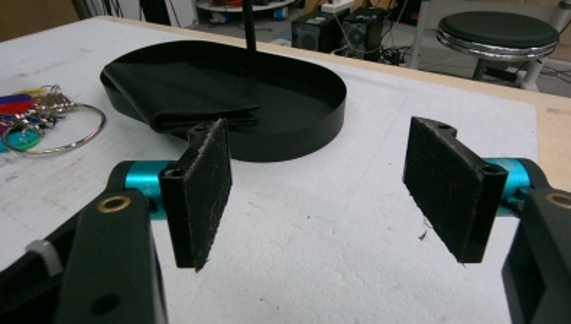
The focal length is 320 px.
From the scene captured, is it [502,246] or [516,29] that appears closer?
[502,246]

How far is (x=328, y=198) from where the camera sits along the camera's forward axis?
0.24m

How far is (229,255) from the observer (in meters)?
0.20

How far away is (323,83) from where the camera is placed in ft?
1.16

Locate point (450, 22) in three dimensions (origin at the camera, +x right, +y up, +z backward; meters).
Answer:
(0.500, 0.423, -0.928)

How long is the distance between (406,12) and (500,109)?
2.60 m

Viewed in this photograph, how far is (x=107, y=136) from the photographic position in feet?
1.03

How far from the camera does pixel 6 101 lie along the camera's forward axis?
0.35m

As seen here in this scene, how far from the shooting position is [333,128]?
281mm

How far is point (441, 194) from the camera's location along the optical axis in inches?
3.49

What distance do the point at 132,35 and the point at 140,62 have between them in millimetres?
200

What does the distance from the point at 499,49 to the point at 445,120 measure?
70.5cm

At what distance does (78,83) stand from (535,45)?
1.02m

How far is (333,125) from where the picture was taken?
27.9 centimetres

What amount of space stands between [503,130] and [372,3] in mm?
2458

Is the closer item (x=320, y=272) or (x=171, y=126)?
(x=320, y=272)

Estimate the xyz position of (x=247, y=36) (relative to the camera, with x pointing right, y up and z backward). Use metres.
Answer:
(-0.044, 0.146, -0.366)

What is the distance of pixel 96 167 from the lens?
0.28 m

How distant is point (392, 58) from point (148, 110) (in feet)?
6.44

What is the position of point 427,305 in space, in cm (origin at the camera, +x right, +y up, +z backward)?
(7.8, -7.9, -17.0)

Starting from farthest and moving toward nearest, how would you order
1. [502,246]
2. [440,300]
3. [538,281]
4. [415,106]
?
[415,106] > [502,246] > [440,300] > [538,281]

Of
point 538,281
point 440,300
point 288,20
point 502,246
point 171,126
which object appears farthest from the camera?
point 288,20

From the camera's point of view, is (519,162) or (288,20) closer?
(519,162)
